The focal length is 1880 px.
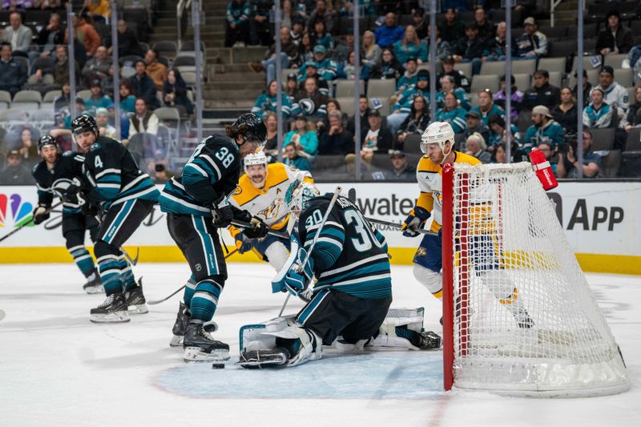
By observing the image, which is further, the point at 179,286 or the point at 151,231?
the point at 151,231

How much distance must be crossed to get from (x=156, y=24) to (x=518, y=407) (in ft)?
43.6

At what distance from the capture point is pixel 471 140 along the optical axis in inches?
661

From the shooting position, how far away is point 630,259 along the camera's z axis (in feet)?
51.0

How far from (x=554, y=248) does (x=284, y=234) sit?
136 inches

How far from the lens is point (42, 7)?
21516 mm

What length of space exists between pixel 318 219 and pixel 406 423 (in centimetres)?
187

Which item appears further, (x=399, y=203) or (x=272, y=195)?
(x=399, y=203)

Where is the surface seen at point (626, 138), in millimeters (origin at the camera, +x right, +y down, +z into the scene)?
(2579, -627, 15828)

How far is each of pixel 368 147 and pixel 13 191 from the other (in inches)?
138

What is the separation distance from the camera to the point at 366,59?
59.4 ft

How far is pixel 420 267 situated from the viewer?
399 inches

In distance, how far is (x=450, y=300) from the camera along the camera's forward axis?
7398mm

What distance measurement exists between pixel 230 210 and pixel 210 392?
1718 millimetres

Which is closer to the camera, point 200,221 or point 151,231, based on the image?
point 200,221

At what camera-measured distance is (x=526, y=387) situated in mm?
7105

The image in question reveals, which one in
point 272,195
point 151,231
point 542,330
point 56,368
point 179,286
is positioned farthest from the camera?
point 151,231

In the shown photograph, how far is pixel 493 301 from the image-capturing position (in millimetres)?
7777

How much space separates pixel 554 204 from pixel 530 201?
326 inches

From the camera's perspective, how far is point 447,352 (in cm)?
736

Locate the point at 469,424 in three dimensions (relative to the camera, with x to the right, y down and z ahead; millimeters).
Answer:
(510, 722, 6418)

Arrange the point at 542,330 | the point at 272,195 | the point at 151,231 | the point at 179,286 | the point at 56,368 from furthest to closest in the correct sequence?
the point at 151,231 → the point at 179,286 → the point at 272,195 → the point at 56,368 → the point at 542,330

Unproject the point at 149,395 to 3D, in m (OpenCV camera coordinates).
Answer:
(-0.68, 0.73, 7.53)
